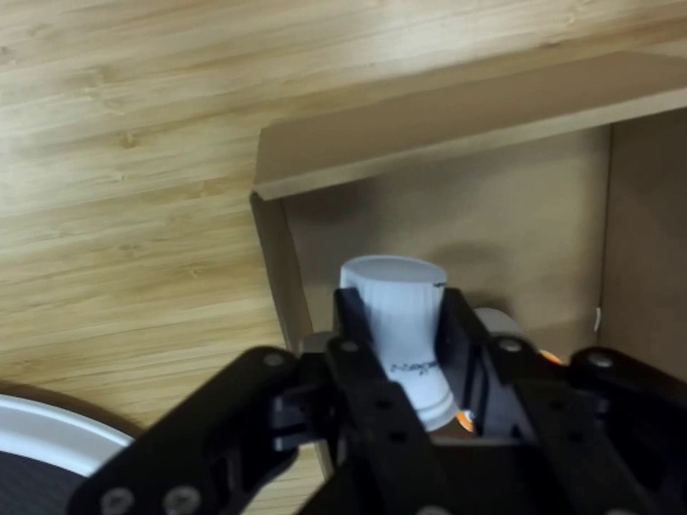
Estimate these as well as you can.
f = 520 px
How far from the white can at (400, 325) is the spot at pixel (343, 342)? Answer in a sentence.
A string stretched from the spot at pixel (343, 342) to the white can at (400, 325) would measure 3cm.
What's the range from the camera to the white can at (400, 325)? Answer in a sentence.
In camera coordinates, the white can at (400, 325) has a depth of 16cm.
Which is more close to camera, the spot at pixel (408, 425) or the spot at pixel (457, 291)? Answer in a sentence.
Measured from the camera, the closer of the spot at pixel (408, 425) and the spot at pixel (457, 291) is the spot at pixel (408, 425).
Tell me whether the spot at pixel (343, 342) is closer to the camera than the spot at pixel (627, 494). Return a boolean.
false
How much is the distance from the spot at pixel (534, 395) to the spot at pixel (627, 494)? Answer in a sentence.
The spot at pixel (627, 494) lies at a distance from the spot at pixel (534, 395) of about 3cm.
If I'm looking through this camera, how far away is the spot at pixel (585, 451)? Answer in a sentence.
The distance from the camera to the spot at pixel (585, 451) comes out to 9cm.
